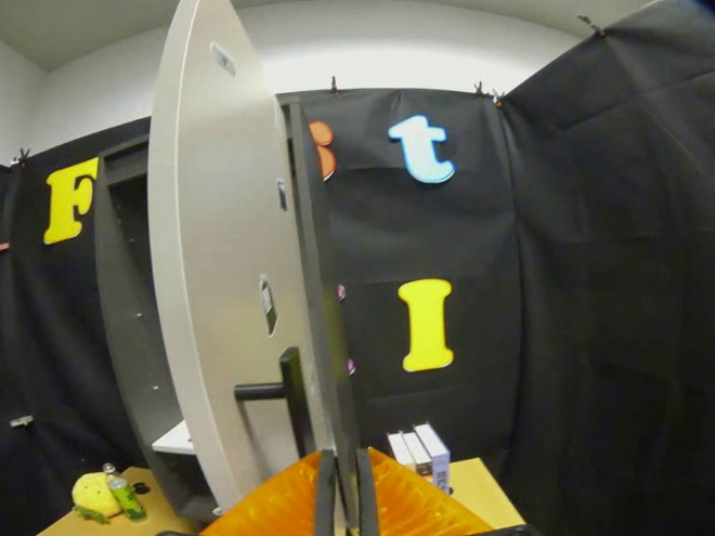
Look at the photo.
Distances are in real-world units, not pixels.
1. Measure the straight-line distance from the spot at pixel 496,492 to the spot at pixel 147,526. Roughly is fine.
88 cm.
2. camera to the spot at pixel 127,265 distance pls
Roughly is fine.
59 cm.
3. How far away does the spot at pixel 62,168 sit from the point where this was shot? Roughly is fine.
94 cm.
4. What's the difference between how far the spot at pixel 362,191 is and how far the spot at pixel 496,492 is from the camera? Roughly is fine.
42 cm.
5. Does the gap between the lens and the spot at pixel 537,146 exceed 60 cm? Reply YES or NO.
YES.
